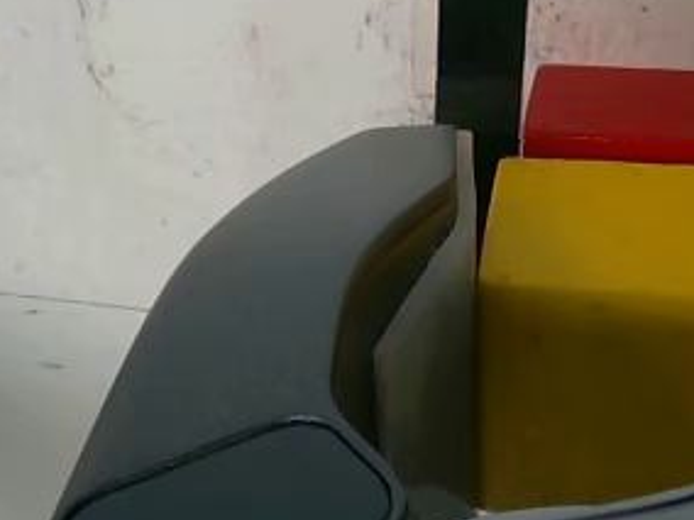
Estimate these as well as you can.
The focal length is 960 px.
the spot at x=8, y=384 or the spot at x=563, y=32 in front: The spot at x=563, y=32
depth reading for the spot at x=23, y=516: 0.297 metres
the spot at x=360, y=91 range from camera: 0.208 metres
camera depth of the spot at x=10, y=201: 0.242 metres
Euclidean the spot at x=240, y=125–the spot at x=563, y=32: 0.075 metres
